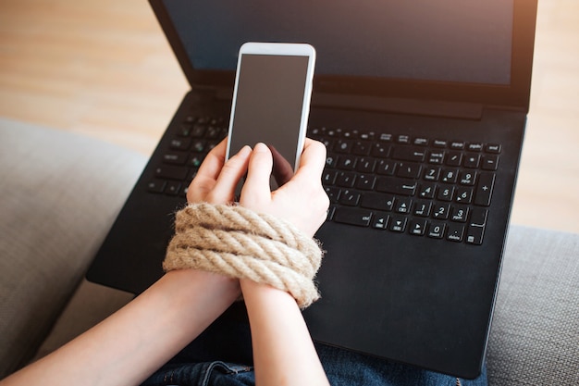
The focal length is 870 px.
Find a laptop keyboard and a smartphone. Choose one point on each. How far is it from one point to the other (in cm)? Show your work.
Laptop keyboard: pixel (373, 178), depth ≈ 85.1 cm
Smartphone: pixel (272, 102), depth ≈ 78.7 cm
Offset across the image ≈ 11.9 cm
Depth offset = 85.1 − 78.7 = 6.4 cm
Total distance = √(offset across the image² + depth offset²) = √(11.9² + 6.4²) = 13.5 cm
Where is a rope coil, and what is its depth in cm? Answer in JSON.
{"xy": [246, 249], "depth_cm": 69.7}
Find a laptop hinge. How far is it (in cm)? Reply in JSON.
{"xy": [399, 105], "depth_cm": 89.5}
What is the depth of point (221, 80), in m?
0.97
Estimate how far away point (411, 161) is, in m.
0.85
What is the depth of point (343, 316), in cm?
78.3
